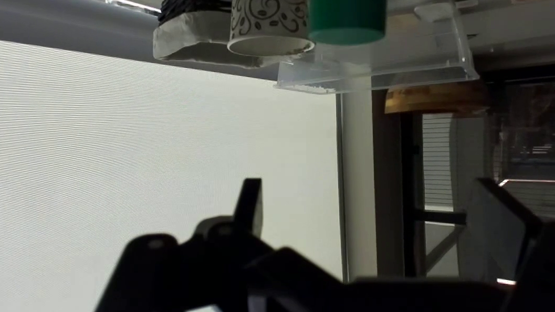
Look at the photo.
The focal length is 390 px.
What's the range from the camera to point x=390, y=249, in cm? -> I'd estimate 125.0 centimetres.
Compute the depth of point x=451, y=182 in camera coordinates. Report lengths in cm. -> The depth is 134.2 centimetres.
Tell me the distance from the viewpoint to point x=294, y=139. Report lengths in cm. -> Depth: 101.8 centimetres.
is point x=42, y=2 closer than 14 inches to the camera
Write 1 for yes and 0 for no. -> 0
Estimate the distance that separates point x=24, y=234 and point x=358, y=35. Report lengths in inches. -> I get 23.8 inches.
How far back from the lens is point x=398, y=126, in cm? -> Depth: 126.9 centimetres.
